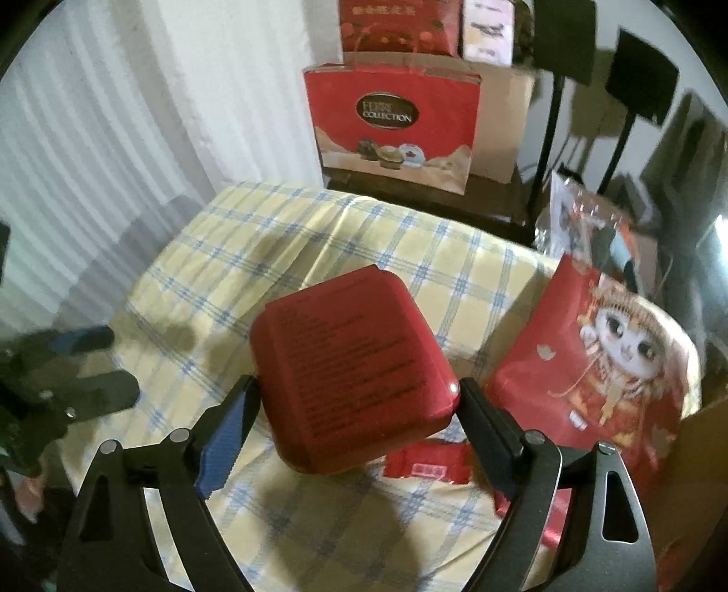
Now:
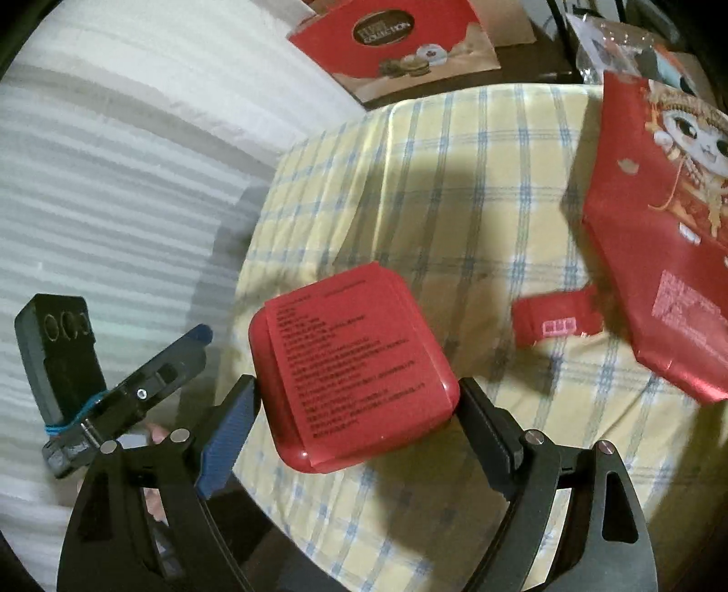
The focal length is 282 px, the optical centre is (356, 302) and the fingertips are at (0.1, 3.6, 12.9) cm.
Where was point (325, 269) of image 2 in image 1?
[219, 330]
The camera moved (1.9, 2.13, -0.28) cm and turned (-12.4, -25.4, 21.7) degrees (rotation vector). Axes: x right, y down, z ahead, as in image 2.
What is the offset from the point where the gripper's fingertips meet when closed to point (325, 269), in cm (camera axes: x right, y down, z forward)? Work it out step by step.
Match in image 1: (219, 330)
Lens distortion: too large to triangulate
Depth by eye ≈ 21.7 cm
Right of the camera = (x - centre x) * depth / focal length = (325 - 356) * 21.7 / 282 = -2.4 cm
Down from the camera = (y - centre y) * depth / focal length = (269 - 302) * 21.7 / 282 = -2.5 cm
From the fingertips = (right, down, depth) - fingertips = (-2.4, -2.5, 21.7) - (0.1, 3.6, 12.9) = (-2.5, -6.1, 8.8) cm
Between the fingers? no
